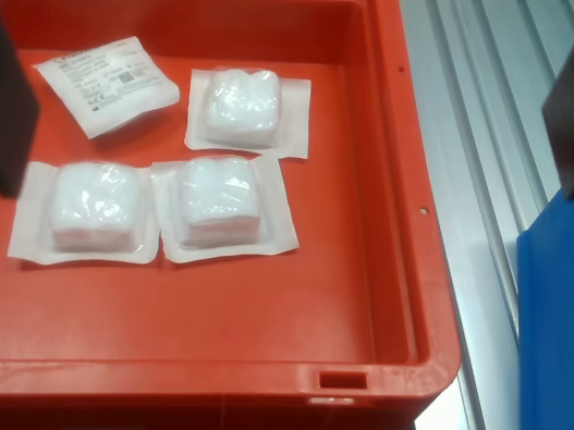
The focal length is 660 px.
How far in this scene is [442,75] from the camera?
0.52 metres

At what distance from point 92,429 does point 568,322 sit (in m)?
0.24

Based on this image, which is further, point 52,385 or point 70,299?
point 70,299

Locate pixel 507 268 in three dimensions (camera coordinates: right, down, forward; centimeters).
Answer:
(14.1, 3.4, 43.2)

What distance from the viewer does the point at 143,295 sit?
1.285ft

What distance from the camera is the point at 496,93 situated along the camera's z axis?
51.3 cm

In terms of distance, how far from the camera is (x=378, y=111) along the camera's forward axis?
411 mm

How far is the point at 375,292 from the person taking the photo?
0.39 meters

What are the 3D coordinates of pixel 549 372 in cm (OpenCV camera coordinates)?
(14.0, 8.4, 36.2)

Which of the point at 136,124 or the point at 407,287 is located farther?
the point at 136,124

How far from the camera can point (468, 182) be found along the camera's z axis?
46.5cm

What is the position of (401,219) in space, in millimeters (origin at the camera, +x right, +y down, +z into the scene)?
(61, 2, 358)

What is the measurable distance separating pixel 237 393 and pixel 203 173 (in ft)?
0.51

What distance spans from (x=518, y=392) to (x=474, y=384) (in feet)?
0.08

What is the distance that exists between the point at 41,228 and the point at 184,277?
0.09m

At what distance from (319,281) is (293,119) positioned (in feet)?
0.41

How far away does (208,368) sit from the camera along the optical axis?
29.8 centimetres

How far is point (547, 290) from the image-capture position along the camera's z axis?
386 mm

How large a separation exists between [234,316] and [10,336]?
4.93 inches

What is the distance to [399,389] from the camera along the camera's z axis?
301 mm

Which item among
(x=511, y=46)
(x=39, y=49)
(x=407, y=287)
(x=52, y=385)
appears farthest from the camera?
(x=511, y=46)

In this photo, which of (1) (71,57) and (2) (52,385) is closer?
(2) (52,385)

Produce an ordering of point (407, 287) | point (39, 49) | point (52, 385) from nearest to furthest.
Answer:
1. point (52, 385)
2. point (407, 287)
3. point (39, 49)
